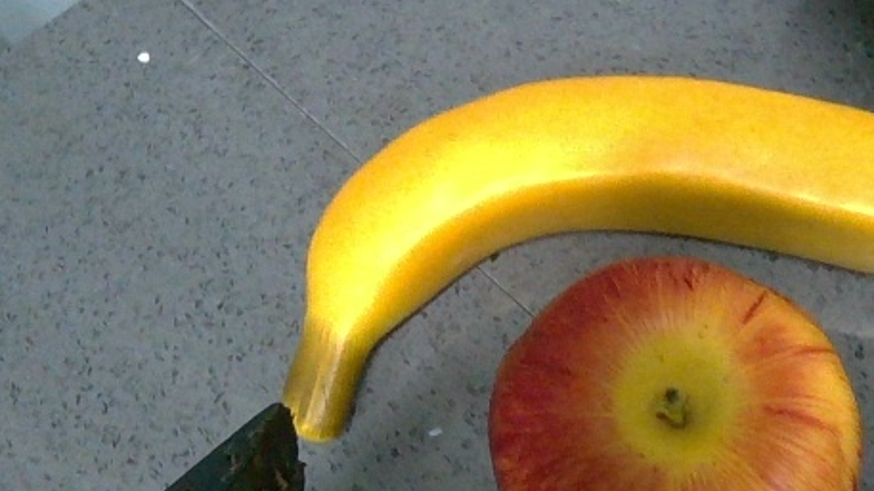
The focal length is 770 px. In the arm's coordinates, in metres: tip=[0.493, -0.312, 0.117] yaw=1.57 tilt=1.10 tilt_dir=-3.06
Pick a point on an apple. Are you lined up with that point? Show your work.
Apple: pixel (677, 436)
Going straight down, the gripper lands at: (615, 451)
Gap right in the picture ≈ 0.010 m
Gap up in the picture ≈ 0.003 m
Picture right, in the arm's axes = (cos(yaw), sin(yaw)) = (cos(1.57), sin(1.57)) = (0.001, 1.000)
Picture up, in the arm's axes = (-sin(yaw), cos(yaw)) = (-1.000, 0.001)
Move = gap right × picture right + gap up × picture up = 0.010 × (0.001, 1.000) + 0.003 × (-1.000, 0.001) = (-0.003, 0.010) m
Goal = tip + move = (0.493, -0.312) + (-0.003, 0.010) = (0.490, -0.302) m
Length of the move = √((-0.003)² + 0.010²) = 0.010 m
Lined up (within 0.02 m)? 0.010 < 0.02, so yes
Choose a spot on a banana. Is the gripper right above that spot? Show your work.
Banana: pixel (746, 165)
Going straight down, the gripper lands at: (615, 451)
Gap right in the picture ≈ 0.034 m
Gap up in the picture ≈ 0.078 m
Picture right, in the arm's axes = (cos(yaw), sin(yaw)) = (cos(1.57), sin(1.57)) = (0.001, 1.000)
Picture up, in the arm's axes = (-sin(yaw), cos(yaw)) = (-1.000, 0.001)
Move = gap right × picture right + gap up × picture up = 0.034 × (0.001, 1.000) + 0.078 × (-1.000, 0.001) = (-0.078, 0.034) m
Goal = tip + move = (0.493, -0.312) + (-0.078, 0.034) = (0.415, -0.278) m
Length of the move = √((-0.078)² + 0.034²) = 0.085 m
Lined up (within 0.02 m)? 0.085 ≥ 0.02, so no
